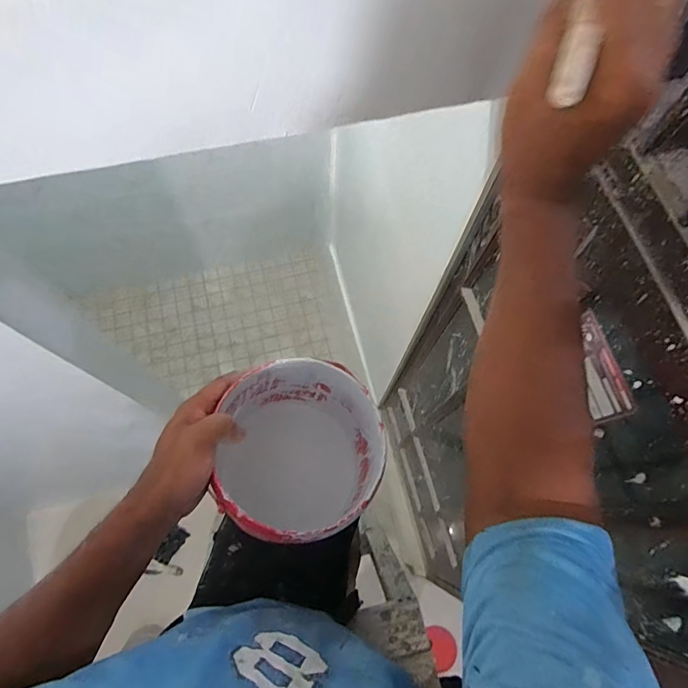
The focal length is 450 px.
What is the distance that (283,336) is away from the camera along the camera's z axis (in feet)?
8.37

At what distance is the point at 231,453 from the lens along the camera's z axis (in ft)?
1.86

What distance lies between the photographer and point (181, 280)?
2531mm

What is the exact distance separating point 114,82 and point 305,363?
0.974 feet

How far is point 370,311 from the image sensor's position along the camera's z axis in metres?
2.09

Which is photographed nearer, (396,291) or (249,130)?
(249,130)

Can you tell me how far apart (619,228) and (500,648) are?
0.39 m

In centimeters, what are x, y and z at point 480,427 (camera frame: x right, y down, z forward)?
(10.8, 6.6, 35.9)

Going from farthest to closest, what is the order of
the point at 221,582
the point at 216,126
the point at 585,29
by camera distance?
the point at 221,582
the point at 216,126
the point at 585,29

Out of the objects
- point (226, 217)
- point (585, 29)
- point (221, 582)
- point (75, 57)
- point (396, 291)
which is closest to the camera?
point (585, 29)

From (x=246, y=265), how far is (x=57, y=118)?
2266 millimetres

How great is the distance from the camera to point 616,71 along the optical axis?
0.833 ft

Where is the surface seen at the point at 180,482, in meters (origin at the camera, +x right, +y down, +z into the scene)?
(-0.141, 0.119, 0.391)

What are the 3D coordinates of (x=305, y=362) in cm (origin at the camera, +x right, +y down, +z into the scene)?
(-4.2, 1.9, 48.6)

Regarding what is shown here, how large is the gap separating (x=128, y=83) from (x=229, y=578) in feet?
1.75

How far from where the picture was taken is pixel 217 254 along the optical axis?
2530 mm

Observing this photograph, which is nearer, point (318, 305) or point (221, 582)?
point (221, 582)

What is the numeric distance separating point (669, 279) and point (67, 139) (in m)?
0.55

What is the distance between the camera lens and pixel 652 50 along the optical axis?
0.845ft

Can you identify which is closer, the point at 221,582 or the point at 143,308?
the point at 221,582

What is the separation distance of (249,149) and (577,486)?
2.21 metres

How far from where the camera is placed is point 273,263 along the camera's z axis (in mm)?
2591

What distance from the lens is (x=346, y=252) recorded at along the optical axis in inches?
81.33
